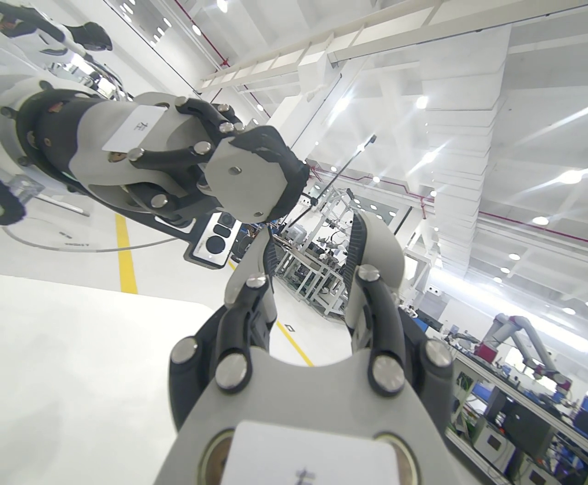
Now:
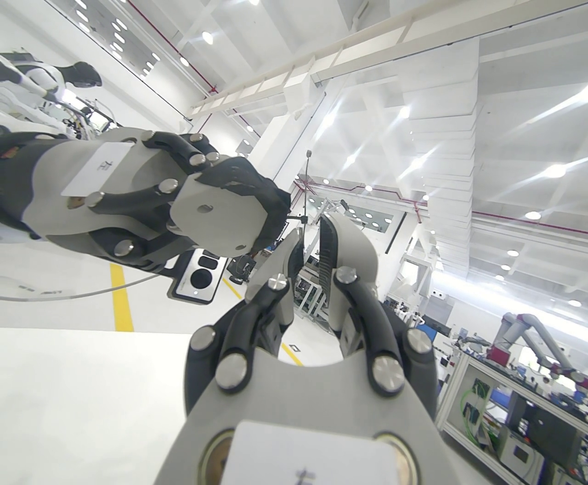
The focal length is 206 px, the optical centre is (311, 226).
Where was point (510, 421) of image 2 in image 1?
[488, 413]
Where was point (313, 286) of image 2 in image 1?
[312, 272]
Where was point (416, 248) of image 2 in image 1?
[418, 243]
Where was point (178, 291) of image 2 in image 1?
[194, 253]
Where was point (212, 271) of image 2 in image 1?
[225, 239]
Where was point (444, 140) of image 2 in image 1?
[460, 135]
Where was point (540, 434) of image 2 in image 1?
[515, 427]
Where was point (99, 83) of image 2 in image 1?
[109, 47]
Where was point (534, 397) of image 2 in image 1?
[515, 394]
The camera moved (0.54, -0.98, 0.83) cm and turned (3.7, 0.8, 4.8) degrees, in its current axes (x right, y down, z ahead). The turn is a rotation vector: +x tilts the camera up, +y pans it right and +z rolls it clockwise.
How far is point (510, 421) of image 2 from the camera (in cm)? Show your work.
Same point in image 1: (488, 413)
Lens distortion: small
Corrected for the turn = (488, 413) rotated by (-3.7, -0.8, -4.8) degrees = (510, 420)
Shift in y = 420 − 421 = -1 px, too small to triangulate
Depth ≈ 214.3 cm
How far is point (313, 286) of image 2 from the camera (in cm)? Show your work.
Same point in image 1: (312, 272)
Lens distortion: small
Corrected for the turn = (312, 272) rotated by (-3.7, -0.8, -4.8) degrees = (314, 286)
Shift in x = 314 − 313 = 1 px, too small to triangulate
Depth ≈ 394.3 cm
